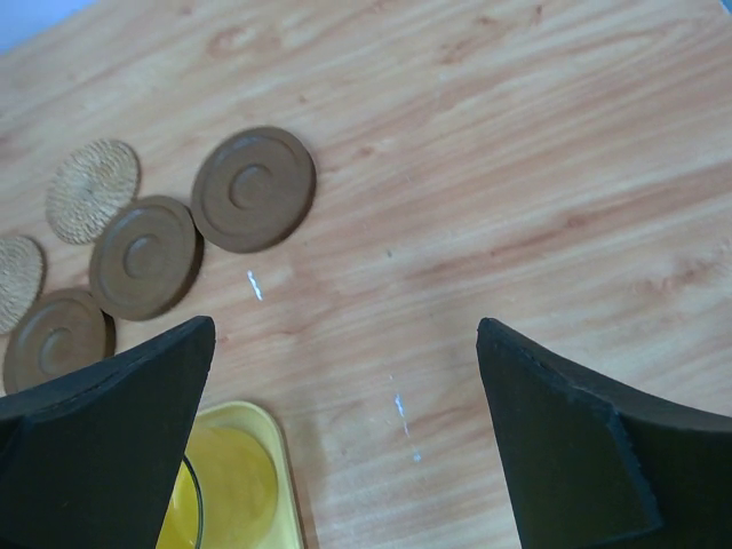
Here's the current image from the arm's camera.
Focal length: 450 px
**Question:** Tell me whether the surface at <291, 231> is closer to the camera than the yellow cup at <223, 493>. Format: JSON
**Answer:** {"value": false}

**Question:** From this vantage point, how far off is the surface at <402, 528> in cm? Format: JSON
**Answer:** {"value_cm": 26.5}

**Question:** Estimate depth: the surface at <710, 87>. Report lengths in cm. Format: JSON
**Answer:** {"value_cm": 28.6}

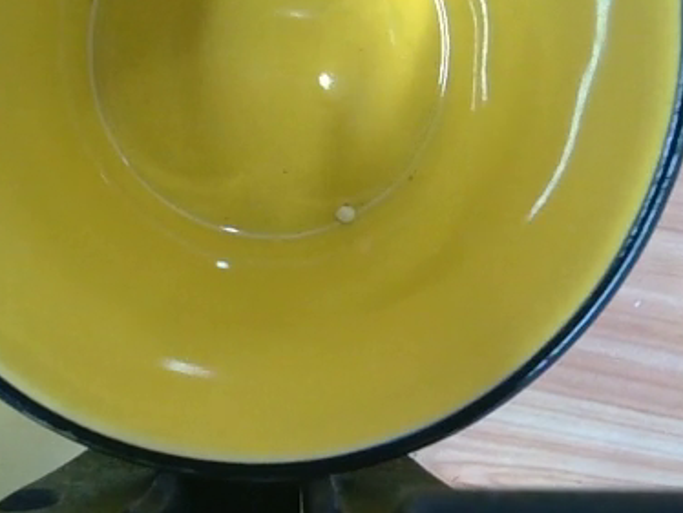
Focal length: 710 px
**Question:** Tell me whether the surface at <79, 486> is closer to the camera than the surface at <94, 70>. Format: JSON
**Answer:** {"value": true}

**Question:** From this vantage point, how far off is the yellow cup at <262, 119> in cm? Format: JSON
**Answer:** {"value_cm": 13.2}

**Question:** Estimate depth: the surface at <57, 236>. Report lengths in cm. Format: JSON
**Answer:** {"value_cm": 9.5}

